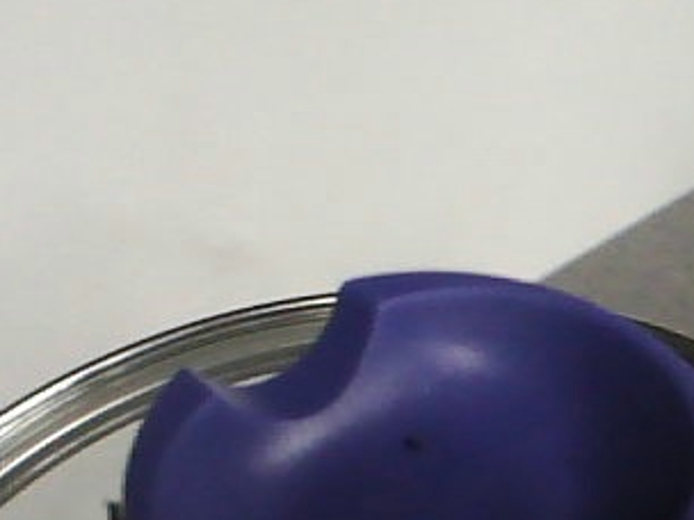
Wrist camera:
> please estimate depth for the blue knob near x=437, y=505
12.3 cm or so.
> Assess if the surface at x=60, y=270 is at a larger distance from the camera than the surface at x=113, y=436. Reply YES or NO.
YES
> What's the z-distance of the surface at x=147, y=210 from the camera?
Close to 39.6 cm.
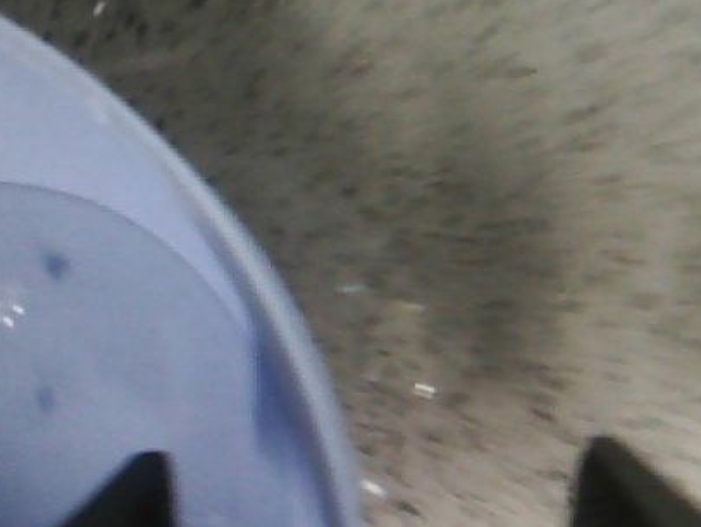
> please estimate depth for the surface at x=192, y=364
15.2 cm or so.
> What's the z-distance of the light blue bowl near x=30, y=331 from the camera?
Close to 15.6 cm.
